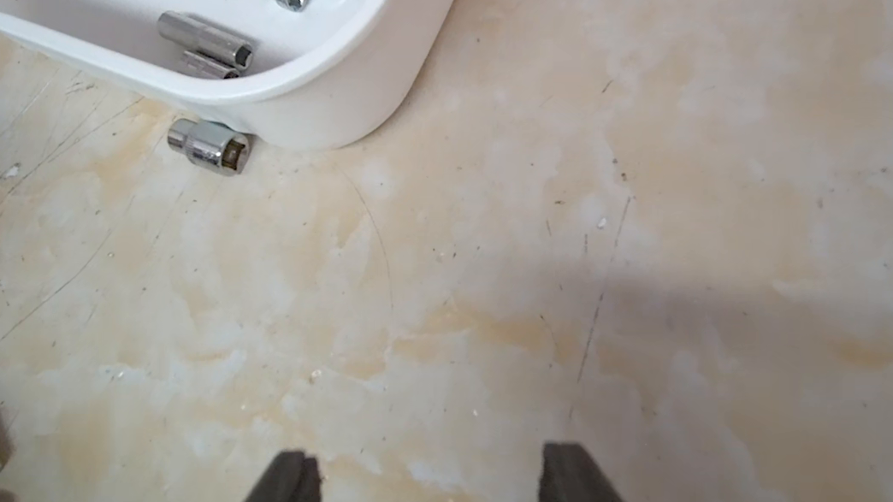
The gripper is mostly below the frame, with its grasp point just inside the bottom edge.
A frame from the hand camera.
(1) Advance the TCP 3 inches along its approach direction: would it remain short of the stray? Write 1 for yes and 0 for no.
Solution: 1
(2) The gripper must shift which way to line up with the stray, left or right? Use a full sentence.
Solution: Horizontally, the stray is offset from the gripper to the left.
